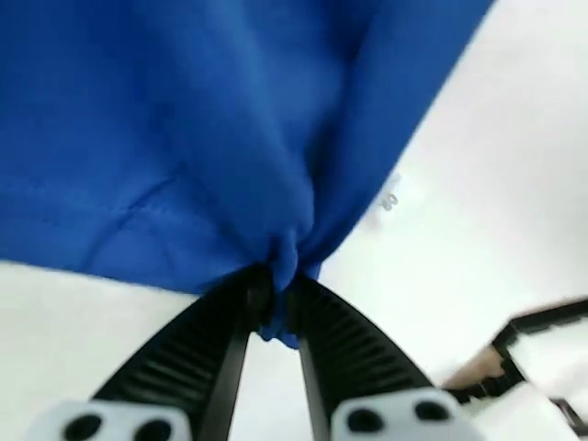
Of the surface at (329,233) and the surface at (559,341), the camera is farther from the surface at (559,341).
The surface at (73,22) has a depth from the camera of 8.1 cm.
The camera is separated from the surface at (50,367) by 12.9 cm.
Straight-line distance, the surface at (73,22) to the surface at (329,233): 7.9 cm.
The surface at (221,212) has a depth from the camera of 11.1 cm.
